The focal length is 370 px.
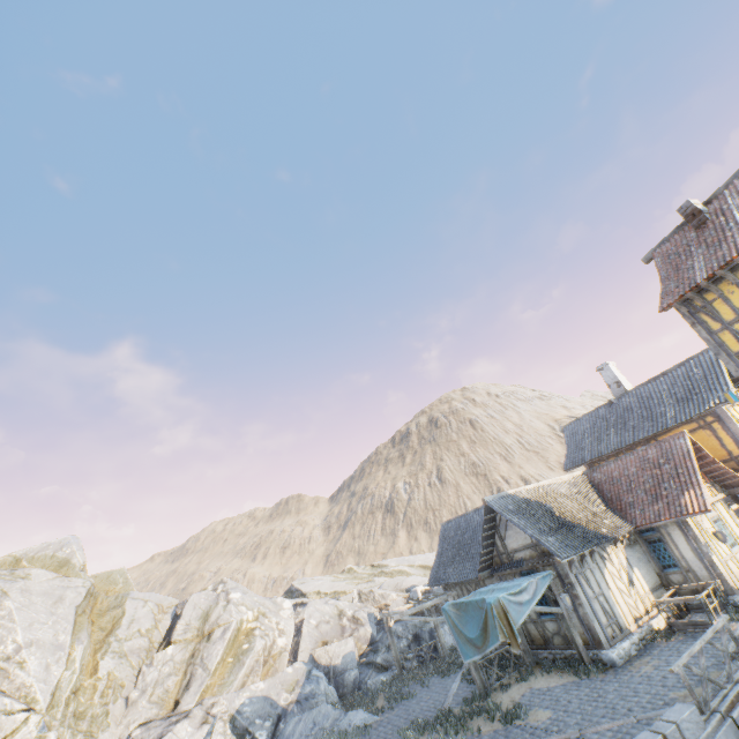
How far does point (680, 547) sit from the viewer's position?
15.3 meters

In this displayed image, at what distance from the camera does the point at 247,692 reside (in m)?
17.4

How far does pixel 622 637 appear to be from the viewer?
13484 mm

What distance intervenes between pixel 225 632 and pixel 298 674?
4.74 m

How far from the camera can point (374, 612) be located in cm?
2608

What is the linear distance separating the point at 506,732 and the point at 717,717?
5.41 metres

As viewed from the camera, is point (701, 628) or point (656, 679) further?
point (701, 628)

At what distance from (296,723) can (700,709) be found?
14593 mm

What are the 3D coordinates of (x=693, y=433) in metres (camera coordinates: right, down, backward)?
(16.76, 3.32, -19.12)

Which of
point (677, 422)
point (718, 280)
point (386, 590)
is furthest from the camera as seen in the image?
point (386, 590)

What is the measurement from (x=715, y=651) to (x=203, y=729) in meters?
19.5

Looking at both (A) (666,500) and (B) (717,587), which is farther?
(A) (666,500)

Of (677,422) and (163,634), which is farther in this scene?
(163,634)

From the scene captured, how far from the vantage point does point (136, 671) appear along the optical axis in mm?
19297

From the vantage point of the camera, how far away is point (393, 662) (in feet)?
66.9

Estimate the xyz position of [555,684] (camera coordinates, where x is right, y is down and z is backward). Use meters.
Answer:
(6.45, 10.88, -12.78)

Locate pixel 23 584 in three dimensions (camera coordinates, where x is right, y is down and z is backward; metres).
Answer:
(-17.83, 11.10, -19.05)

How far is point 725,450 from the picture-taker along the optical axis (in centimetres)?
1806

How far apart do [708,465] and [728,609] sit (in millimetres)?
6158

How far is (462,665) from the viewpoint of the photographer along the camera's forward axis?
58.4 ft

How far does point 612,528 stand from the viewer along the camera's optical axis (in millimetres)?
16047

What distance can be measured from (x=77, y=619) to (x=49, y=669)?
12.5ft

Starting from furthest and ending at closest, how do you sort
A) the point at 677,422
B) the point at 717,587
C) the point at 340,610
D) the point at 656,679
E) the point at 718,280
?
the point at 340,610 → the point at 677,422 → the point at 717,587 → the point at 718,280 → the point at 656,679
